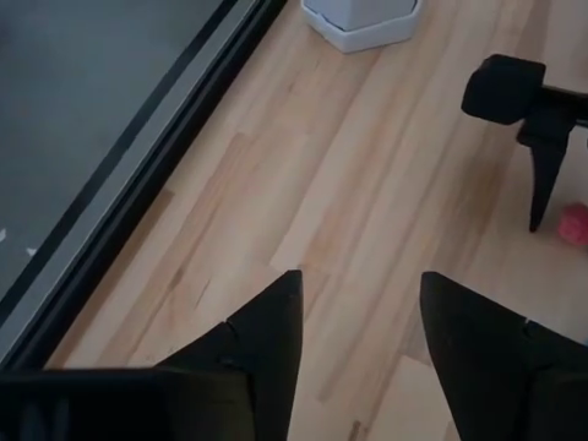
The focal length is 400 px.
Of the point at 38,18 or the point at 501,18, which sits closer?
the point at 501,18

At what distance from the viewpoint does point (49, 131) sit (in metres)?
1.813

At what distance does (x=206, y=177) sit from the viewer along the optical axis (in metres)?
0.369

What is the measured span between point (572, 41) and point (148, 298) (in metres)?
0.429

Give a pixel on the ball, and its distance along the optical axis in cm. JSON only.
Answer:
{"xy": [578, 223], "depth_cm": 24.9}

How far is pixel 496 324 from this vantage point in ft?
0.230

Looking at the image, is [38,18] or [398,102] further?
[38,18]

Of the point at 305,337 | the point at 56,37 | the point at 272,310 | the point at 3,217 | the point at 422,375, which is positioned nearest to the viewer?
the point at 272,310

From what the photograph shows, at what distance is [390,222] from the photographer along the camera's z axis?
305 mm

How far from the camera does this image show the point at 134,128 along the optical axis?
1.698 meters

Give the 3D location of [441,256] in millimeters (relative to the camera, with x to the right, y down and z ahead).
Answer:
(108, 27, 283)

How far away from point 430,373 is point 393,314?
1.78 inches

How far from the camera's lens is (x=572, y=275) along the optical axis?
254 millimetres

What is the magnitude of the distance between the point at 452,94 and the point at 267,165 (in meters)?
0.175

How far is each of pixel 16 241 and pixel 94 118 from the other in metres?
0.593

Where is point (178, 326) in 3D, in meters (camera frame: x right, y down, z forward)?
(-0.089, 0.083, 0.315)

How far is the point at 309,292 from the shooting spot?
0.980 ft

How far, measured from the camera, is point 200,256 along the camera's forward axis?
0.336 metres
